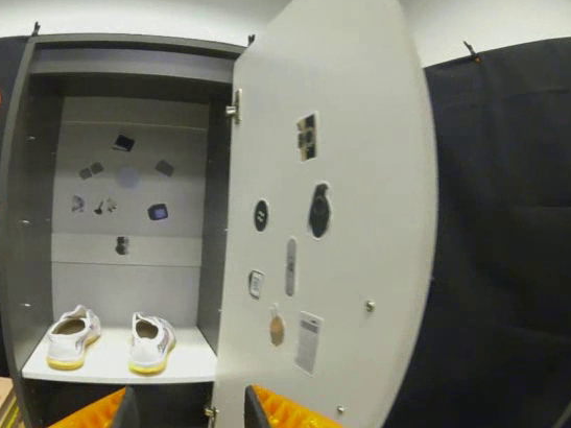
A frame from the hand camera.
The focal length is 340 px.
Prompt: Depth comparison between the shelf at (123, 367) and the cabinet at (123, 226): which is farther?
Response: cabinet

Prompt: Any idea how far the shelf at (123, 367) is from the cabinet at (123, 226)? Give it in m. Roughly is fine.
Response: 0.36

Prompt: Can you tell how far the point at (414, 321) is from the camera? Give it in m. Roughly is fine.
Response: 0.17

